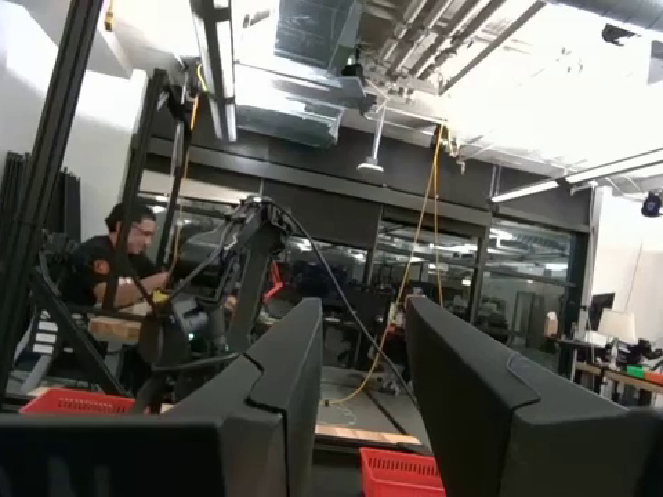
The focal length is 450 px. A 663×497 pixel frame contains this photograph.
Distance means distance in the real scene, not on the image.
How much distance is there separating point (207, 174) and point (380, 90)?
217.6 centimetres

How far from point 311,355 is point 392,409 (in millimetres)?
4630

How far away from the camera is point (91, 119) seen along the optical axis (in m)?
4.08

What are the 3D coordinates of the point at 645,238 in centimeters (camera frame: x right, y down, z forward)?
(338.2, -11.1, 480.0)

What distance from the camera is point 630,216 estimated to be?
4.96 meters

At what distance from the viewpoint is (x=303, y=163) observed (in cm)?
515.5

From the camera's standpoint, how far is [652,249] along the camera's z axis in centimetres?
471.6

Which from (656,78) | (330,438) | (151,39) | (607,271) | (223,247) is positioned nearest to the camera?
(223,247)

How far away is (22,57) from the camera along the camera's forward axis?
3.63 m

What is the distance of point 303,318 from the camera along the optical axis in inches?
3.58

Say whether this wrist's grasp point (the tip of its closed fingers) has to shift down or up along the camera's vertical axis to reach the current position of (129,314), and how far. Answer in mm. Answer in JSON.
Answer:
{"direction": "down", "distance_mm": 278}

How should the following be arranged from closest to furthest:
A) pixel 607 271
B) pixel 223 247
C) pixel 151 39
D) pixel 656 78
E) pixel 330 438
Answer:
1. pixel 223 247
2. pixel 330 438
3. pixel 656 78
4. pixel 151 39
5. pixel 607 271

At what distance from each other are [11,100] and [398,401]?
4482 mm

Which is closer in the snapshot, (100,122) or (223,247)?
(223,247)

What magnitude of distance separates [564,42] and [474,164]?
218.4 centimetres

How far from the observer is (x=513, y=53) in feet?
11.29

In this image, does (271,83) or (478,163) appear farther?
(478,163)

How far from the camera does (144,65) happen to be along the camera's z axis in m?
4.28

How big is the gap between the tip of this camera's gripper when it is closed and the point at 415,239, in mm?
5136

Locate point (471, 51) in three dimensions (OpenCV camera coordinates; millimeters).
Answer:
(1096, -1539, 3491)

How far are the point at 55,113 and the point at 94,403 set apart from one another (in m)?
0.47

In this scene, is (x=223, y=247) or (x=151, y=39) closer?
(x=223, y=247)

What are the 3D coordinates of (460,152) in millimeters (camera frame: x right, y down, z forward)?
(1490, -1109, 5179)

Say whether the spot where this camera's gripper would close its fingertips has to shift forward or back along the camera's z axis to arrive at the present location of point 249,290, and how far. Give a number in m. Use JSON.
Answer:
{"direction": "forward", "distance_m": 0.631}

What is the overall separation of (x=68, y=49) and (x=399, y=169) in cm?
470.9

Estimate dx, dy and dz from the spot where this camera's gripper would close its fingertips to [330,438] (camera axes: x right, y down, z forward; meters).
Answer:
(-0.011, 0.334, 0.722)

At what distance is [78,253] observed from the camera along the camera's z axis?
89.49 inches
